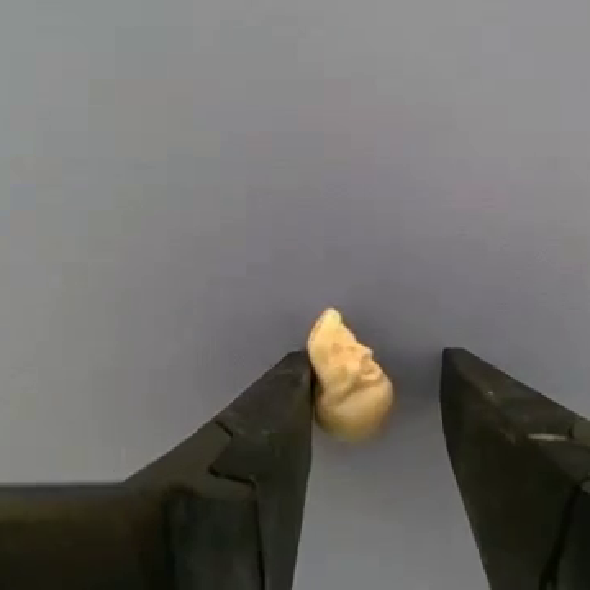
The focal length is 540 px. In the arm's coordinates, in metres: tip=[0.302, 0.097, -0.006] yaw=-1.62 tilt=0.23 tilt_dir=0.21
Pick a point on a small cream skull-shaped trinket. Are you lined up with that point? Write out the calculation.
Small cream skull-shaped trinket: pixel (349, 377)
Spot straight below the gripper: (373, 381)
Gap right in the image ≈ -0.005 m
Gap up in the image ≈ 0.004 m
Image right, in the arm's axes = (cos(yaw), sin(yaw)) = (cos(-1.62), sin(-1.62)) = (-0.049, -0.999)
Image up, in the arm's axes = (-sin(yaw), cos(yaw)) = (0.999, -0.049)
Move = gap right × image right + gap up × image up = -0.005 × (-0.049, -0.999) + 0.004 × (0.999, -0.049) = (0.004, 0.005) m
New position = tip + move = (0.302, 0.097) + (0.004, 0.005) = (0.306, 0.102) m
Length of the move = √(0.004² + 0.005²) = 0.006 m
Lined up (within 0.02 m)? 0.006 < 0.02, so yes
